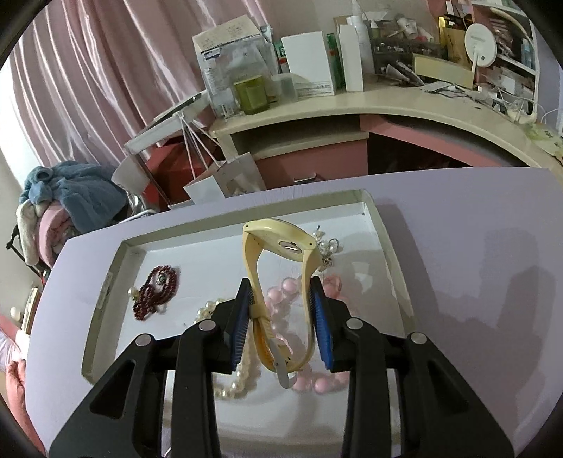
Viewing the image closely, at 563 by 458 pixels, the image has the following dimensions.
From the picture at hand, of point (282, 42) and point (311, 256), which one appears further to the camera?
point (282, 42)

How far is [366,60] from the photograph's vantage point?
1.695ft

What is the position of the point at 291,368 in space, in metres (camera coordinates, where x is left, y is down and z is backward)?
(-0.006, 0.079, -0.105)

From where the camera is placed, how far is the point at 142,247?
0.240 meters

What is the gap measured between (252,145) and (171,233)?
40.1cm

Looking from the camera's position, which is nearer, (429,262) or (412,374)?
(412,374)

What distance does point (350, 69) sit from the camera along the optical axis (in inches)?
17.21

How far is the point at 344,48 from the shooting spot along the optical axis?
39.3cm

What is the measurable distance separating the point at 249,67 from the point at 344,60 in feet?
0.818

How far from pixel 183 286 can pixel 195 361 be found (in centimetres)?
15.6

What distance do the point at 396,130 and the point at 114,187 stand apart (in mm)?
1201

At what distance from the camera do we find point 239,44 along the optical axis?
410 mm

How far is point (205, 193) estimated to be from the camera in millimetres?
519

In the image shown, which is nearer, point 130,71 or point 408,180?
point 408,180

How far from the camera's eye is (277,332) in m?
0.144

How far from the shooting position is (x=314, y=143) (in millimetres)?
528

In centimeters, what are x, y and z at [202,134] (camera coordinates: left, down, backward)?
(19.6, -23.5, -48.1)
